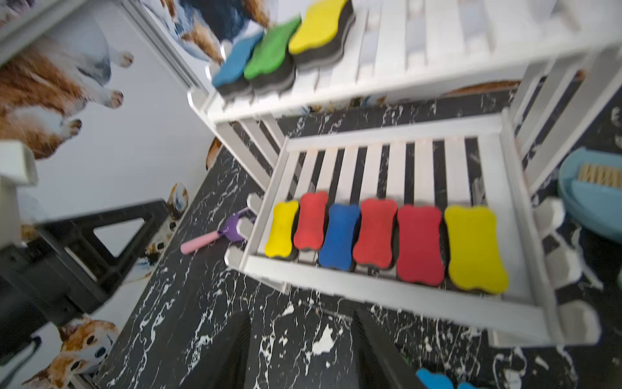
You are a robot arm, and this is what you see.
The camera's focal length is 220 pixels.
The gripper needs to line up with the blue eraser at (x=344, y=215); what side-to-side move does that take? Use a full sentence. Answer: For the fingers to line up with the blue eraser at (x=344, y=215), the hand should shift 4.7 cm to the right.
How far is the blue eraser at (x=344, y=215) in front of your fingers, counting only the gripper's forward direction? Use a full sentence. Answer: Only counting the approach direction, the blue eraser at (x=344, y=215) is forward of the fingertip plane by 14.9 cm.
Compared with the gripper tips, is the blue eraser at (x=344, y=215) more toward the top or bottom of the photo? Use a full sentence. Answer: The blue eraser at (x=344, y=215) is nearer the top of the photo than the gripper tips.
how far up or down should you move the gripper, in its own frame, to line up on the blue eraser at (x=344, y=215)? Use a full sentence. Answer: The gripper's vertical error to the blue eraser at (x=344, y=215), expressed in its own frame, is 3.9 cm down.
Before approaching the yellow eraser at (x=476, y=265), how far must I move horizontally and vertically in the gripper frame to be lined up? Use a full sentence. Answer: Aligning the claw with the yellow eraser at (x=476, y=265) in the tool frame takes 14.3 cm to the right and 3.9 cm down.
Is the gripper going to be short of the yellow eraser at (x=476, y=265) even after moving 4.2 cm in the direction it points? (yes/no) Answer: yes
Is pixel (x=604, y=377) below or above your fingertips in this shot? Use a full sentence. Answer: In the shot, pixel (x=604, y=377) is below the fingertips.
